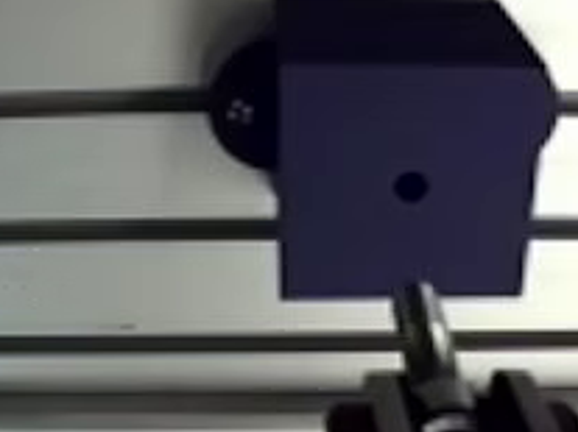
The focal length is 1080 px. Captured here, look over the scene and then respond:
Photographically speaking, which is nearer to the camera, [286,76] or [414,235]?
[286,76]

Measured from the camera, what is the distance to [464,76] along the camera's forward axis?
290 millimetres

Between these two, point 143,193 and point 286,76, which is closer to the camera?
point 286,76

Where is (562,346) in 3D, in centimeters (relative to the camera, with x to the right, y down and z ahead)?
(11.0, 5.2, 41.9)

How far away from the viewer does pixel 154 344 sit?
414 mm

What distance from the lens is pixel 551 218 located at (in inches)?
15.55

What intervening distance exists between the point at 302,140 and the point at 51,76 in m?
0.11

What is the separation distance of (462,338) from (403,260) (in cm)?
11.2

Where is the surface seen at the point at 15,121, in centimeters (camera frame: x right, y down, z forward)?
(-9.5, -3.4, 36.5)

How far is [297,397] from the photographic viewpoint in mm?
424

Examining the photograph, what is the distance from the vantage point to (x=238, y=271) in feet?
1.30

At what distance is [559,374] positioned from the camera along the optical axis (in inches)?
16.73

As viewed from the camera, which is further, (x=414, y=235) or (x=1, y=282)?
(x=1, y=282)

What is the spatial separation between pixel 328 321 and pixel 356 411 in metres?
0.24

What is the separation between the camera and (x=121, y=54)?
14.00 inches

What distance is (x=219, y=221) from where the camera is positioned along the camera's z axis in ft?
1.29

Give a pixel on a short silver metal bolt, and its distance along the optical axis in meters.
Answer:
[420, 324], 0.200 meters

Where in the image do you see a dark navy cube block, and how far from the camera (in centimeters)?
(411, 137), 29.7 centimeters

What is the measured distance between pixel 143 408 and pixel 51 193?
0.321 ft
